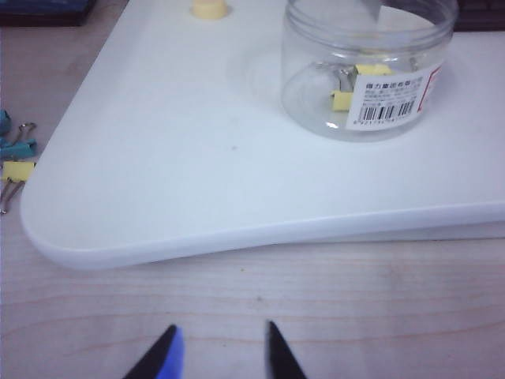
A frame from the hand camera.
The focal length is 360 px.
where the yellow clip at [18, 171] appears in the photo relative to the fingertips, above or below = above
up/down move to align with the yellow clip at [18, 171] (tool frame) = 44mm down
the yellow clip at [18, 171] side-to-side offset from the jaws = 181mm left
